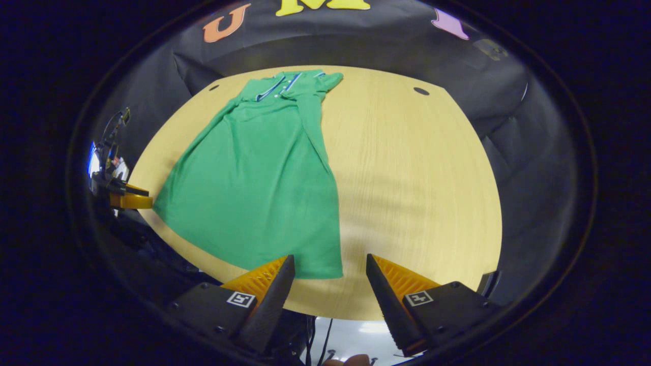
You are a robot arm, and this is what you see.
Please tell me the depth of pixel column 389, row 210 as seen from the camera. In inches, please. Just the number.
7.7
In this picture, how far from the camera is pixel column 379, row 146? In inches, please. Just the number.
9.7
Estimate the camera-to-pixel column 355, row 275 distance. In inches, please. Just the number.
6.3
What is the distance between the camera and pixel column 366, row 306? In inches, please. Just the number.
5.4
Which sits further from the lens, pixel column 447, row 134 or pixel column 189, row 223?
pixel column 447, row 134
